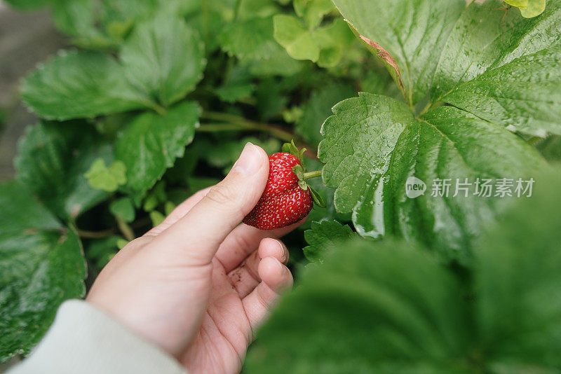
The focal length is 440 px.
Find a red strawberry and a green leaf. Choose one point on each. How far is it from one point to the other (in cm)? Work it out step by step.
Red strawberry: pixel (281, 196), depth ≈ 17.9 cm
Green leaf: pixel (428, 157), depth ≈ 15.9 cm
Offset across the image ≈ 5.5 cm
Depth offset = 17.9 − 15.9 = 2.0 cm
Total distance = √(offset across the image² + depth offset²) = √(5.5² + 2.0²) = 5.9 cm
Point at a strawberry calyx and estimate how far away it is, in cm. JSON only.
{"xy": [303, 172], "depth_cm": 17.8}
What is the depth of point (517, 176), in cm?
14.2
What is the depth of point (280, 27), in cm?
21.8
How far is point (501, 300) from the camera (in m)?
0.109
